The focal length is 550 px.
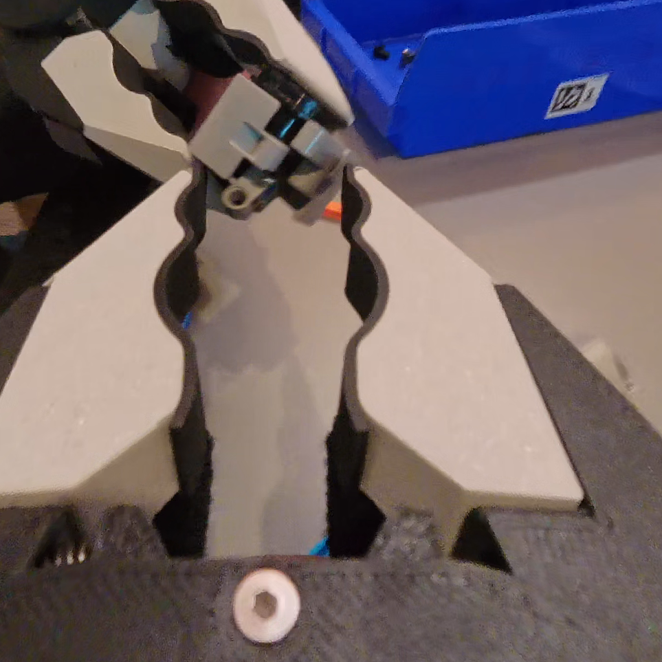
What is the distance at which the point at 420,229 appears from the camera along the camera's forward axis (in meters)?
0.108

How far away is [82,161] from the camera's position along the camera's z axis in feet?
1.080

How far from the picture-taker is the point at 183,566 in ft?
0.185

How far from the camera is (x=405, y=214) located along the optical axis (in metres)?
0.112

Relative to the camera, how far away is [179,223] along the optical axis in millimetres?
104

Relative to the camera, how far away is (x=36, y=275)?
0.285 m

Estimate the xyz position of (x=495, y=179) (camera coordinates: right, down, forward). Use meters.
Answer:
(0.113, -0.113, 0.389)

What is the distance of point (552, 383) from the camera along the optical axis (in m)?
0.083

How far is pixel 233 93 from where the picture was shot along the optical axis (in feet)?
0.429

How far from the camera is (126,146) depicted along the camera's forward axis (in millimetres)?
159

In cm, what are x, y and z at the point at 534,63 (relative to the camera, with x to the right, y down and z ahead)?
(13.4, -18.3, 35.5)
